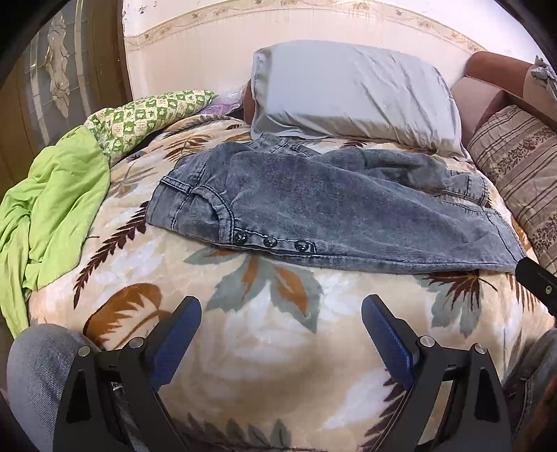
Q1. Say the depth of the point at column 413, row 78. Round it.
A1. about 40 centimeters

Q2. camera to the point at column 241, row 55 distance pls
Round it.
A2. about 71 centimeters

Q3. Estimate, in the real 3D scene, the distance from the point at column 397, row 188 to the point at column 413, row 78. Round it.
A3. about 45 centimeters

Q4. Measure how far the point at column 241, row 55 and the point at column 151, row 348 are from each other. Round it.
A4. about 108 centimeters

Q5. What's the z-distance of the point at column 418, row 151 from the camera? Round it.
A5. about 45 centimeters

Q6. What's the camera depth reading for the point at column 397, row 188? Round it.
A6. about 27 centimeters

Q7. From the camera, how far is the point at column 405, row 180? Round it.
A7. about 33 centimeters

